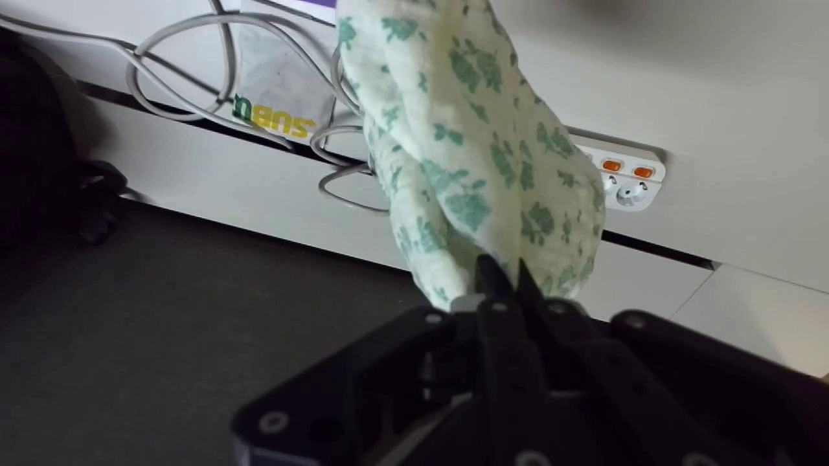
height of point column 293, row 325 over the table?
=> around 14.2 cm
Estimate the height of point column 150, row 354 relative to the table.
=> around 22.6 cm
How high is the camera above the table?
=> around 57.6 cm
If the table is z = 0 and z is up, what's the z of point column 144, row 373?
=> around 25.2 cm
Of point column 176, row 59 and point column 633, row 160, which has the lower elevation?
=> point column 176, row 59
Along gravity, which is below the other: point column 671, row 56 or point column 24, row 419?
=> point column 671, row 56
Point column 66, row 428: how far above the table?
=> around 32.5 cm
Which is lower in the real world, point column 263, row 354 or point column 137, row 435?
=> point column 263, row 354
